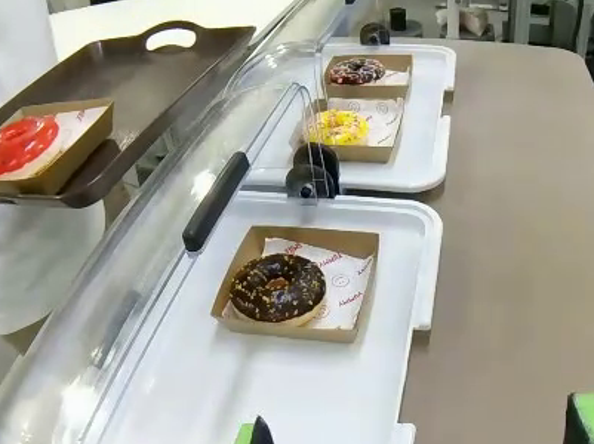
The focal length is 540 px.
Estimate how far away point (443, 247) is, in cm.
58.5
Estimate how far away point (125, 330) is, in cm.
28.4
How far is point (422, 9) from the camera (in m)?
3.457
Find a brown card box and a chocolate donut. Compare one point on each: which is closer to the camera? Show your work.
Brown card box: at (350, 243), depth ≈ 56.1 cm
Chocolate donut: at (277, 287), depth ≈ 50.9 cm
Compare the depths: 50.9 < 56.1
Closer to the camera: chocolate donut
